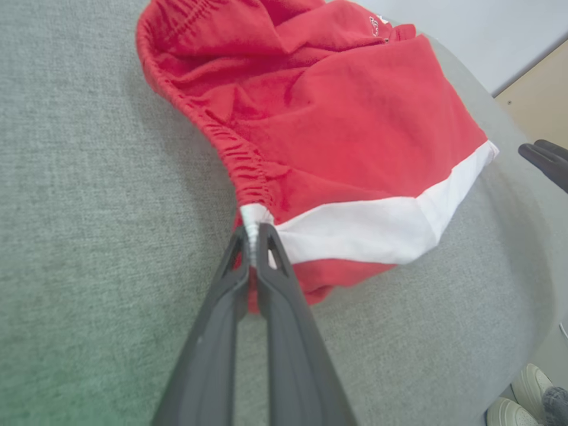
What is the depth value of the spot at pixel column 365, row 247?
About 13.4 cm from the camera.
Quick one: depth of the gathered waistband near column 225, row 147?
12.4 cm, roughly.
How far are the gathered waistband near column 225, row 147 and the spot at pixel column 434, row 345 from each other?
That's roughly 16.8 cm.
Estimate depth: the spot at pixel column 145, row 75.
It's roughly 12.7 cm from the lens.
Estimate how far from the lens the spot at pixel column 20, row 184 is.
That's 8.9 cm.
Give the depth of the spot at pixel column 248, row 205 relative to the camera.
I'd say 11.0 cm.
